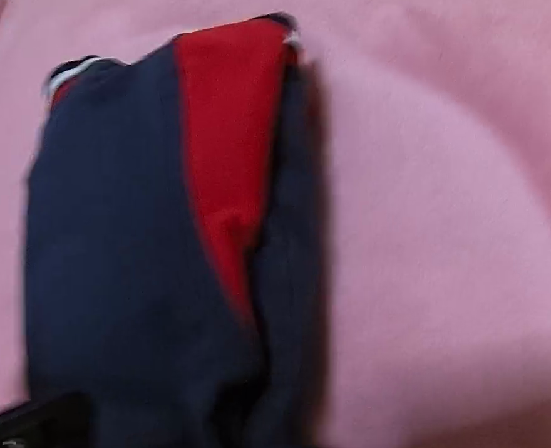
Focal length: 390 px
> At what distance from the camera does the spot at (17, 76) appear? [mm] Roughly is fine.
443 mm
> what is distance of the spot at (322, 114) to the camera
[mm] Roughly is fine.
157 mm
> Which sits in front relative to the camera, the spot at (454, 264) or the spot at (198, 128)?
the spot at (454, 264)
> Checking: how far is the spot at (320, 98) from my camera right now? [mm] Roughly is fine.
160 mm
